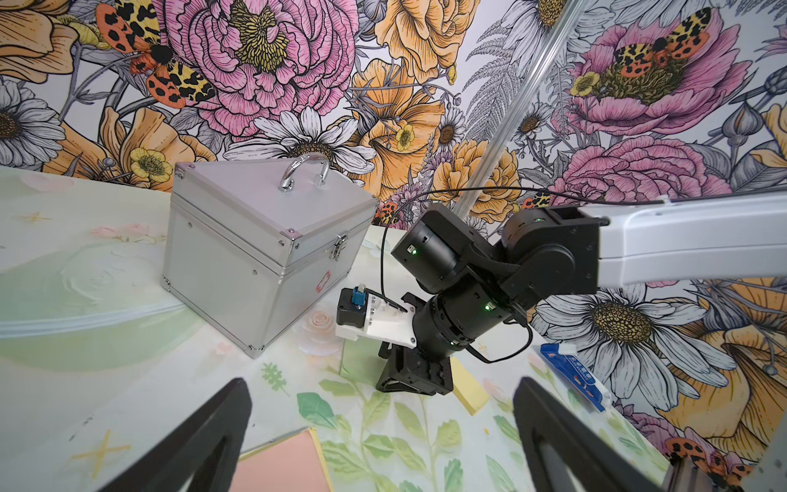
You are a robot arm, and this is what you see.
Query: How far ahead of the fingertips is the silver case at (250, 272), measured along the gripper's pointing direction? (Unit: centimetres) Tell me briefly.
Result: Approximately 18.2 cm.
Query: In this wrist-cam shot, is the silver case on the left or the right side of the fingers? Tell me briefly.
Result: Left, as far as I can tell.
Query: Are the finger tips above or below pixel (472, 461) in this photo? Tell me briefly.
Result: The finger tips appear above pixel (472, 461) in the photo.
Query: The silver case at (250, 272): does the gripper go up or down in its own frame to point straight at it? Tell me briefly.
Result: It's down in the gripper's frame.
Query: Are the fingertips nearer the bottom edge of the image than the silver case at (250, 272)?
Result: Yes.
